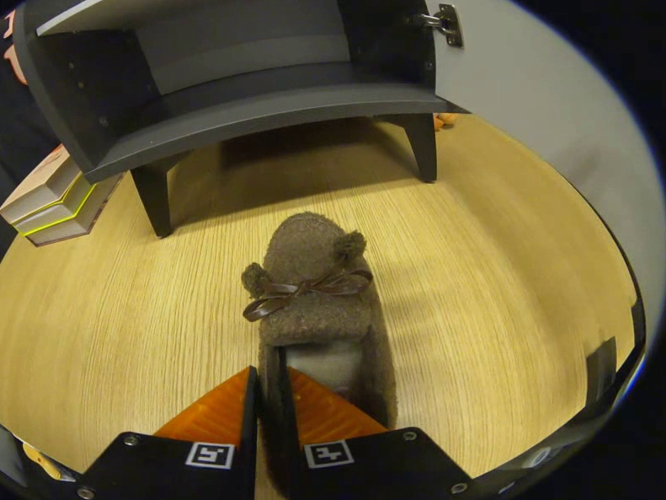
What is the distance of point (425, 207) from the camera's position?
270mm

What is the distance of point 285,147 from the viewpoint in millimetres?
365

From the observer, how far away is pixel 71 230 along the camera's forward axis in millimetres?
256

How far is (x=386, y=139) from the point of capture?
36.9 cm

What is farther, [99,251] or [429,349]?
[99,251]

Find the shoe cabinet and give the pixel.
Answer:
[241,105]

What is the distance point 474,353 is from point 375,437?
136mm

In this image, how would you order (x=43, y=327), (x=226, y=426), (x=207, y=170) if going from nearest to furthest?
1. (x=226, y=426)
2. (x=43, y=327)
3. (x=207, y=170)

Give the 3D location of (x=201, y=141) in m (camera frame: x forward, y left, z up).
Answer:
(0.176, 0.093, 0.096)

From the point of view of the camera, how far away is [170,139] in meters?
0.166

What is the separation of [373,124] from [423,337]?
14.75 inches

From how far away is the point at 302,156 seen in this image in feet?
1.136

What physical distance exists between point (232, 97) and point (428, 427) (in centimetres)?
36.3

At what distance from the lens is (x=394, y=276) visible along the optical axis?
8.61 inches

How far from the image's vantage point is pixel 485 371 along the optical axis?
161mm

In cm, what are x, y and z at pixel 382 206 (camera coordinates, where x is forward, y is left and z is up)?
(27.4, -5.1, 5.0)

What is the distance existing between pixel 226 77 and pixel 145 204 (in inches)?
11.57

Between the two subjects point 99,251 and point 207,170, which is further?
point 207,170
